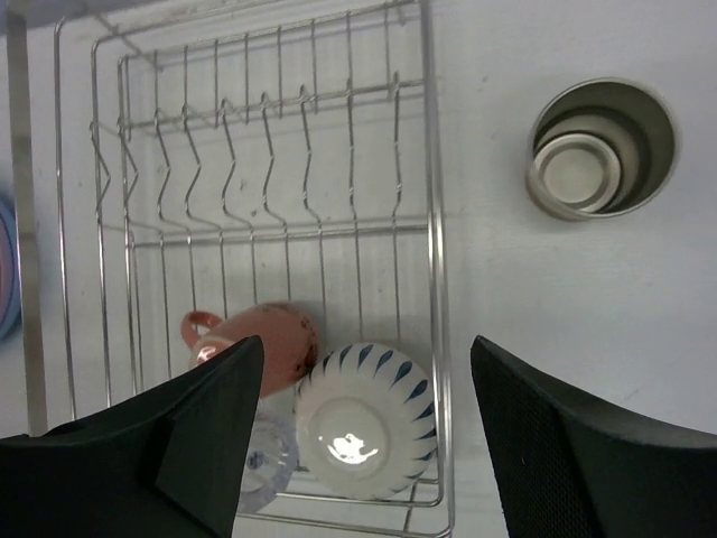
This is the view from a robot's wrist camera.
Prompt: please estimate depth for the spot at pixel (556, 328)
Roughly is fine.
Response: Roughly 13 inches.

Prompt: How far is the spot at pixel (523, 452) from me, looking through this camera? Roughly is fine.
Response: About 4 inches from the camera.

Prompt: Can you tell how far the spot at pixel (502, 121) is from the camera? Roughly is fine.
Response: I'd say 13 inches.

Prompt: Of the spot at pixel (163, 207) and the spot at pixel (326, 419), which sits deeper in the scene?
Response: It would be the spot at pixel (163, 207).

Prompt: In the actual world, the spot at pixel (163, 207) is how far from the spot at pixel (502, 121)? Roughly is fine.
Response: Just about 12 inches.

